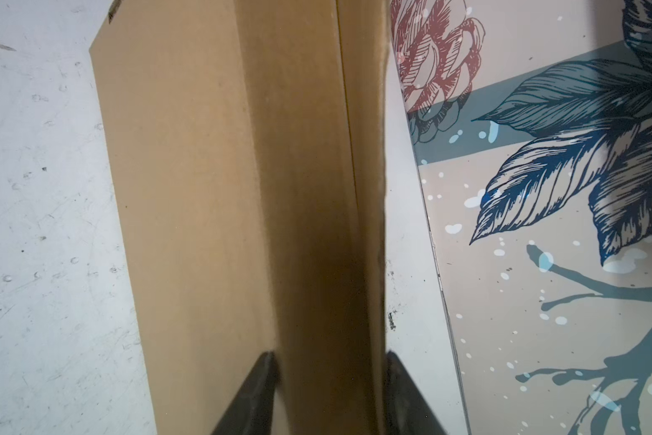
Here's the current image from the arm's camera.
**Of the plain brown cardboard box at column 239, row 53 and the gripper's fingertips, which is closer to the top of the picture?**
the plain brown cardboard box at column 239, row 53

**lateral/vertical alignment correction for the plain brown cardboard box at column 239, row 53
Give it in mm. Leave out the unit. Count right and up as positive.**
[-27, 87]

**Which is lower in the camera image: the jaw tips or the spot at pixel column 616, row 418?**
the spot at pixel column 616, row 418

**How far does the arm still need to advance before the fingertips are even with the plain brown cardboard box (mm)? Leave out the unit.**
39

